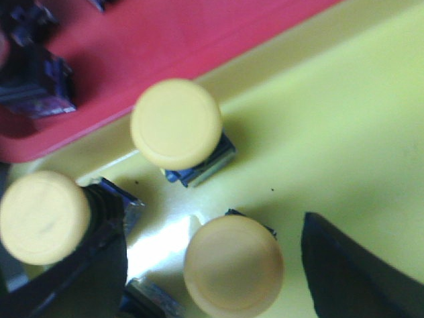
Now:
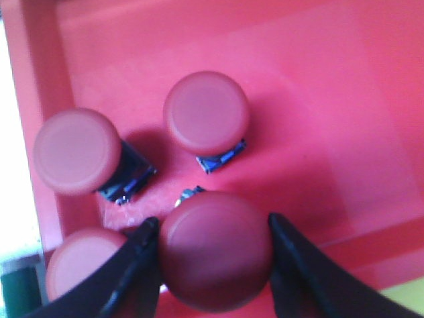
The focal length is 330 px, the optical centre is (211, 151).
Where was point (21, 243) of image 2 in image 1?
out of view
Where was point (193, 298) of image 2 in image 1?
moved
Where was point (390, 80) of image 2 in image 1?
out of view
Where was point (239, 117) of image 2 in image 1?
moved
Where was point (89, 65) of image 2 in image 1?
out of view
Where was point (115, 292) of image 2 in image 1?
on the gripper
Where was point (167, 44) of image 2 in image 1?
out of view
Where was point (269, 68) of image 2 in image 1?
out of view
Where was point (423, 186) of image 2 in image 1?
out of view
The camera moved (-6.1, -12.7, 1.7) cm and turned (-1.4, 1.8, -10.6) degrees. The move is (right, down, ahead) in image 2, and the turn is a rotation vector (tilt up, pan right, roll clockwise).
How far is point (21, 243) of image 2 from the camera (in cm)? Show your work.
Same point in image 1: out of view, so can't triangulate
Depth by eye ≈ 21.6 cm
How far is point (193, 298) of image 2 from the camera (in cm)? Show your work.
Same point in image 1: it moved, so can't triangulate
Depth by eye ≈ 9.6 cm
